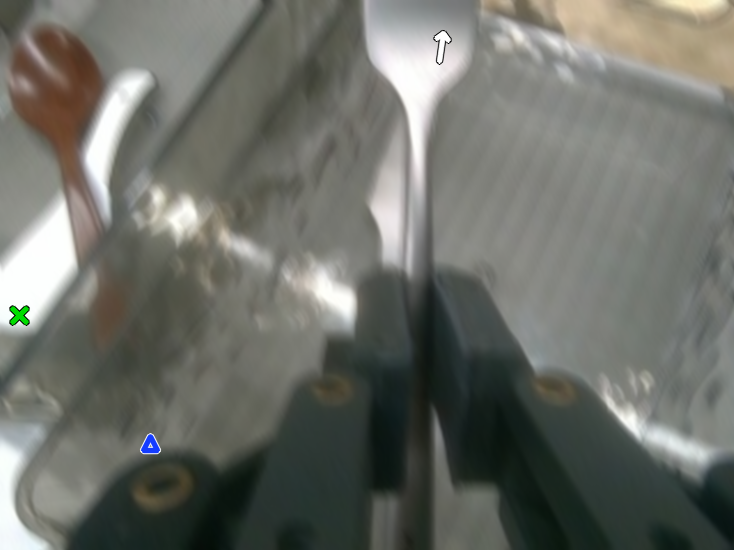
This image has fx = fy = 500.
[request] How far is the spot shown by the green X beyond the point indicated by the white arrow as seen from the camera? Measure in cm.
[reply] 10.4
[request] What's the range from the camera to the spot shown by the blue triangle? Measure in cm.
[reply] 16.3
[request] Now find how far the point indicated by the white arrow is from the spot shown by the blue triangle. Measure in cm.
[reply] 15.0
